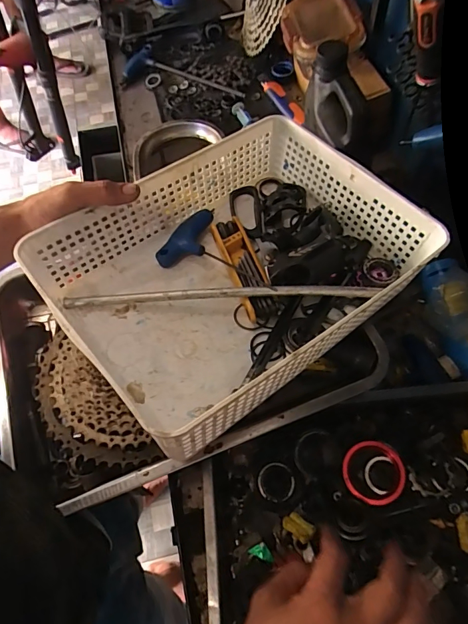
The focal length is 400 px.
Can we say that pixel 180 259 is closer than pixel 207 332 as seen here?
No

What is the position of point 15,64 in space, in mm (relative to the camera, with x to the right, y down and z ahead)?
(-565, -640, 1032)

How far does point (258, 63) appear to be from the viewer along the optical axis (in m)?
0.736

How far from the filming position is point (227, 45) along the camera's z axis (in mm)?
799

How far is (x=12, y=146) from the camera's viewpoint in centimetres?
179.9

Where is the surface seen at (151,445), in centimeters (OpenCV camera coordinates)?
(-8.0, 12.9, 38.7)

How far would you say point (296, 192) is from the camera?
48.4cm

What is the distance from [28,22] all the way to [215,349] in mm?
1058

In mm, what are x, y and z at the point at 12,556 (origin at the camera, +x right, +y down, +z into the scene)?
(-148, 164, 267)

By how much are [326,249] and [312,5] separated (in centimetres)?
45.8

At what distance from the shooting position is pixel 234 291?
15.55 inches

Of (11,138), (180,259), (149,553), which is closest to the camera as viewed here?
(180,259)

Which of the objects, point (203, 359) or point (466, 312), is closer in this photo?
point (203, 359)

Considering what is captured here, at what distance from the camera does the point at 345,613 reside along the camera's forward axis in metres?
0.288

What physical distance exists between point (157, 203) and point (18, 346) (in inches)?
9.78

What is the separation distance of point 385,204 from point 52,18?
8.360 ft

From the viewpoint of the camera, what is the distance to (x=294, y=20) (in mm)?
604

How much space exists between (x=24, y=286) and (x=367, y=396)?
432mm

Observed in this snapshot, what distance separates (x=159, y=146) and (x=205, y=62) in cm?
20.0

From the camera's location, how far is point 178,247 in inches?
17.52

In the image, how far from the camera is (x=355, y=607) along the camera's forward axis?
0.956 feet

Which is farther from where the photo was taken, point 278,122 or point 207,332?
point 278,122

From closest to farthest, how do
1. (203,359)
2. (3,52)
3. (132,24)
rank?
(203,359)
(132,24)
(3,52)
